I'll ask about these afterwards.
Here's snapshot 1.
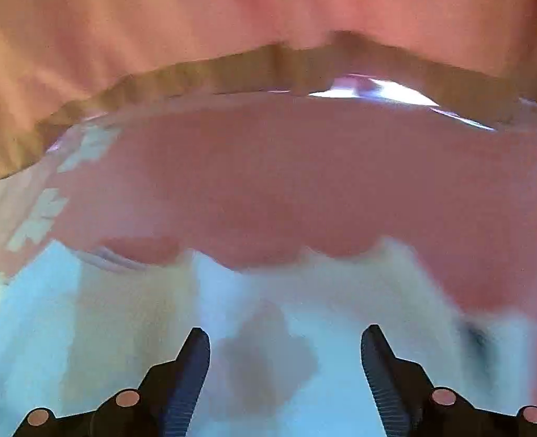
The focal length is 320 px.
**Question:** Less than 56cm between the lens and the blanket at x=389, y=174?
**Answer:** Yep.

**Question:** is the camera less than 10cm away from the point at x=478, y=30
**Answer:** Nope.

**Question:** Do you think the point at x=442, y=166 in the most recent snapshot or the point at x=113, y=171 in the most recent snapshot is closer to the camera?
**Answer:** The point at x=442, y=166 in the most recent snapshot.

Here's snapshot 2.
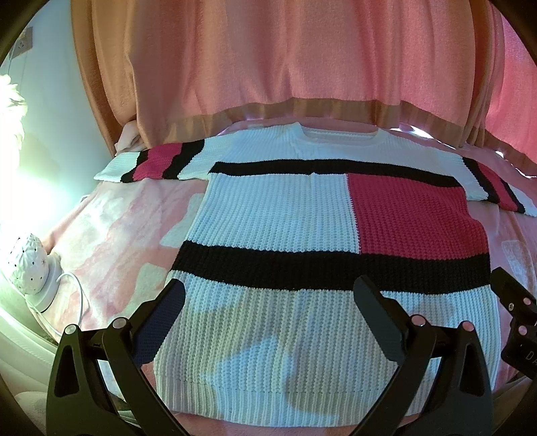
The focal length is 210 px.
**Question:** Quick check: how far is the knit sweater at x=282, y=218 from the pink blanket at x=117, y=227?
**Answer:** ~31.3cm.

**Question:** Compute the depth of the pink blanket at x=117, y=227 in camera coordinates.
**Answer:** ~32.1cm.

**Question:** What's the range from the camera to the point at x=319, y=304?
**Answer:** ~17.9cm.

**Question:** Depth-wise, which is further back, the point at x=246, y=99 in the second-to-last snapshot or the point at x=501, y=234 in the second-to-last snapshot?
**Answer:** The point at x=246, y=99 in the second-to-last snapshot.

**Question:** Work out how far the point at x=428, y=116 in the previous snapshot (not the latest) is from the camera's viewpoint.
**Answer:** ~34.2cm.

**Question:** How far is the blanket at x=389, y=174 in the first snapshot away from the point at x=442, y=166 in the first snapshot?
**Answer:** ~5.9cm.

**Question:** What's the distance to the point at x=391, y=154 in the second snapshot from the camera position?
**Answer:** ~34.3cm.

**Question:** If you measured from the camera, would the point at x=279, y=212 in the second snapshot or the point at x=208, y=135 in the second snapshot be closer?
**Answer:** The point at x=279, y=212 in the second snapshot.

